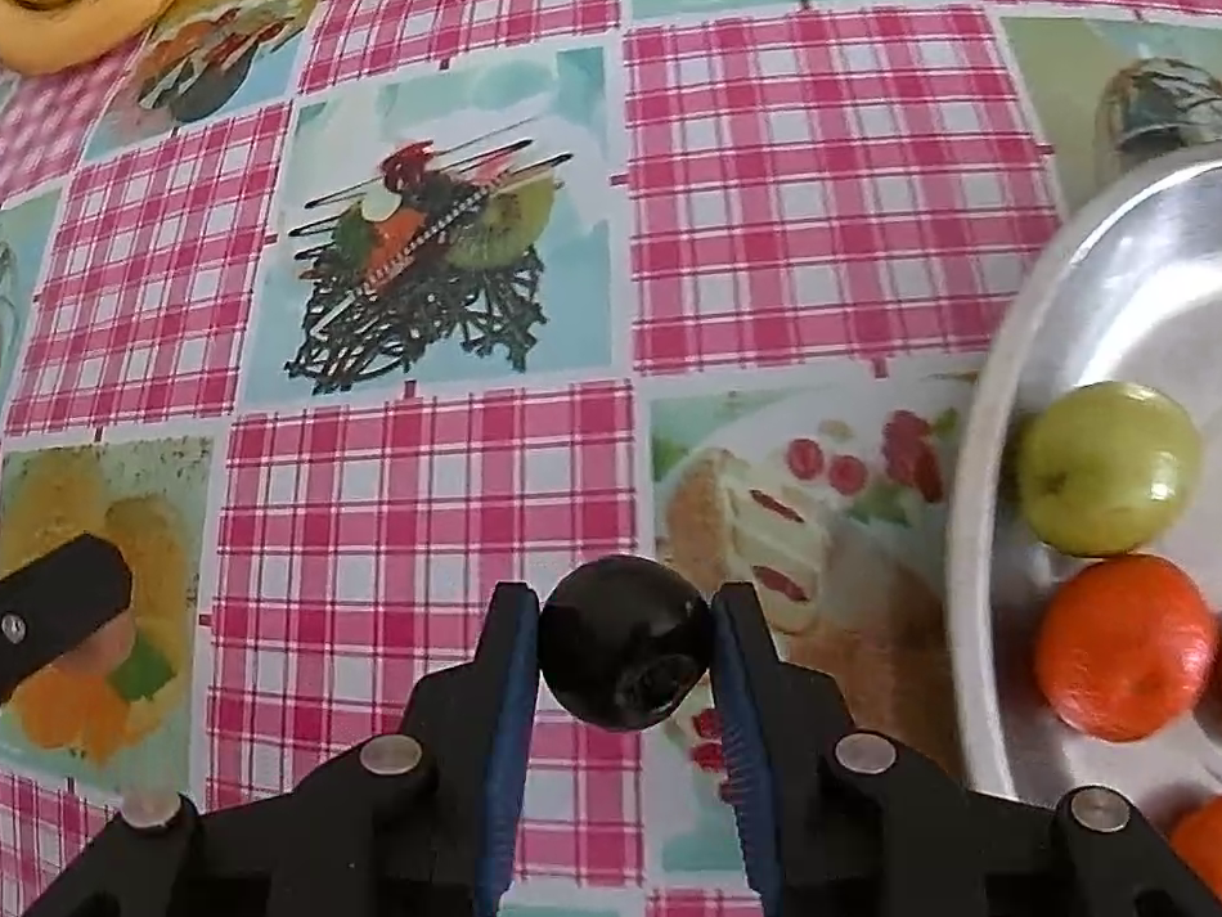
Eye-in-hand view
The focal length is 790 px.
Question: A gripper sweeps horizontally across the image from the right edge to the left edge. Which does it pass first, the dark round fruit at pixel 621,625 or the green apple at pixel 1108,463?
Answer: The green apple

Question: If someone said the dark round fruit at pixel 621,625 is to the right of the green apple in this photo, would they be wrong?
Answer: Yes

